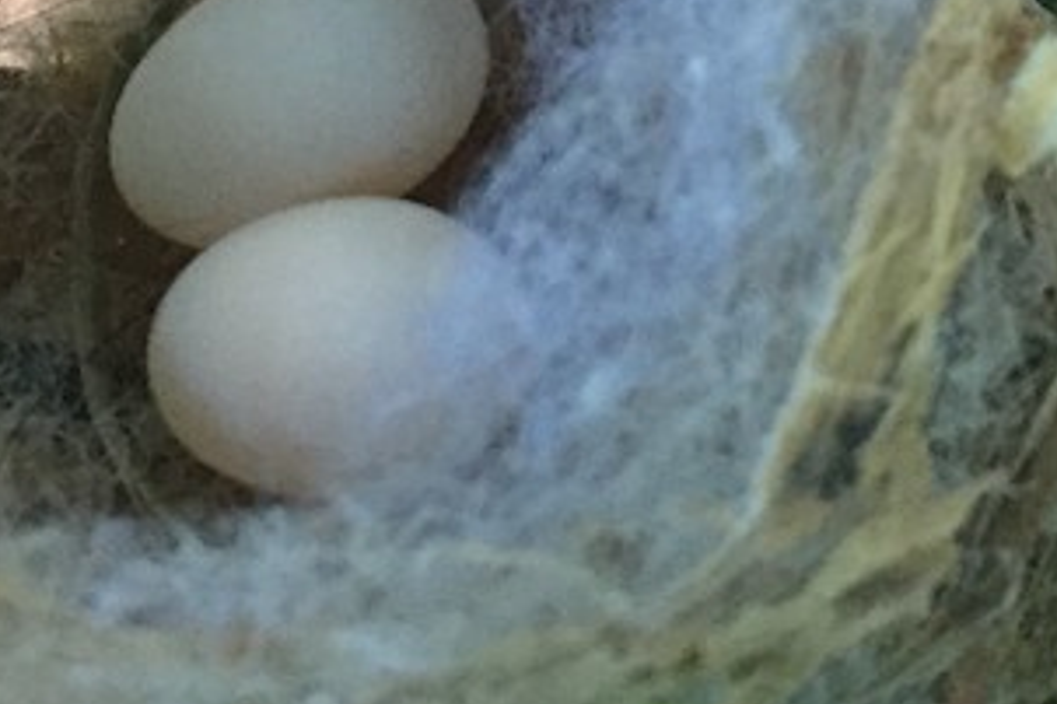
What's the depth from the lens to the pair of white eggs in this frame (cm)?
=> 20.2 centimetres
